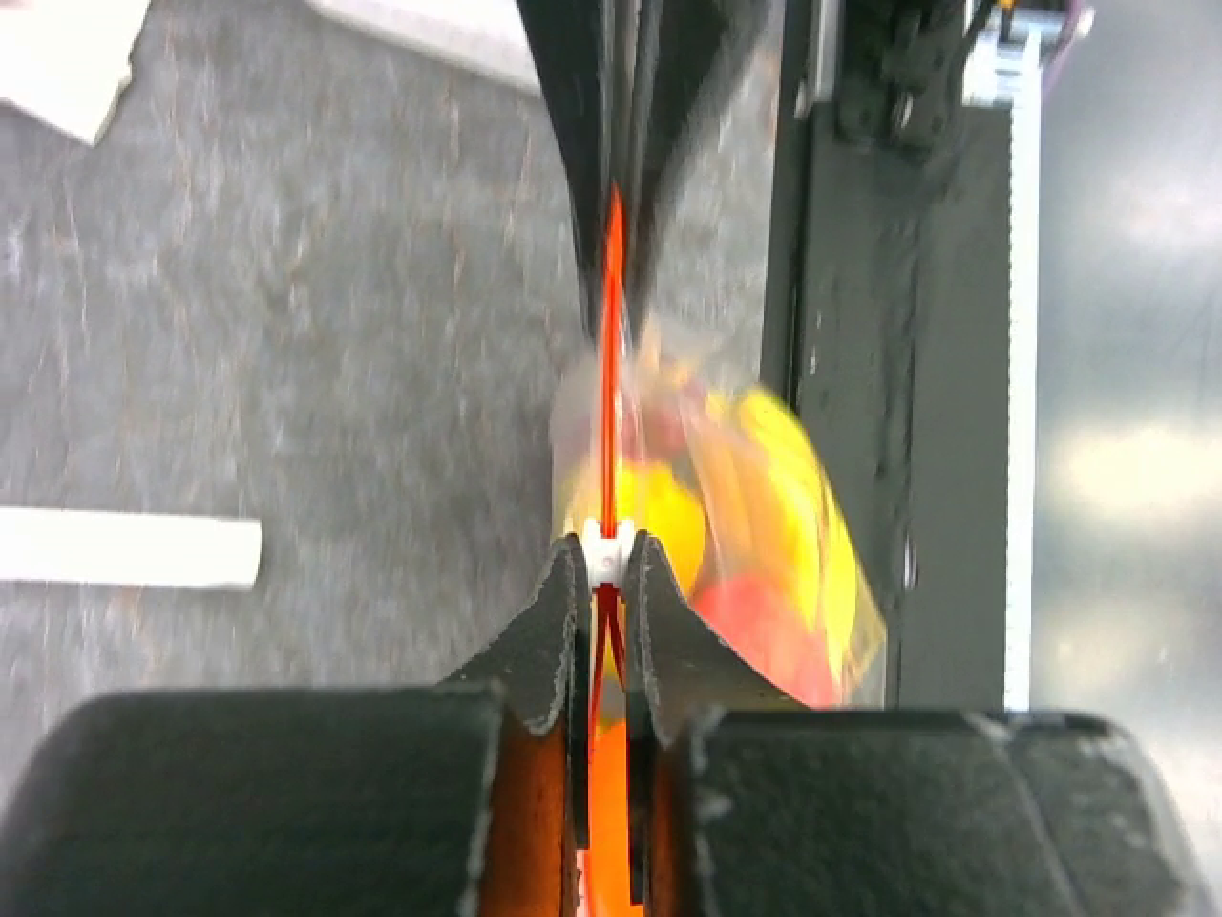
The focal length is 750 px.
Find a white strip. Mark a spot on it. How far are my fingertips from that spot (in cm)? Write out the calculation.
Where the fingertips would meet: pixel (613, 555), depth ≈ 14.9 cm
White strip: pixel (48, 545), depth ≈ 35.3 cm
Ahead = object depth - fingertip depth = 35.3 - 14.9 = 20.4 cm
Right of the fingertips ≈ -27.2 cm
Down from the fingertips ≈ 2.1 cm
Distance = sqrt(ahead^2 + right^2 + down^2) = sqrt(20.4^2 + (-27.2)^2 + 2.1^2) = 34.1 cm
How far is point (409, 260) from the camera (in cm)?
40.0
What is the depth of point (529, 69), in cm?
41.1
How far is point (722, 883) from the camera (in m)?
0.031
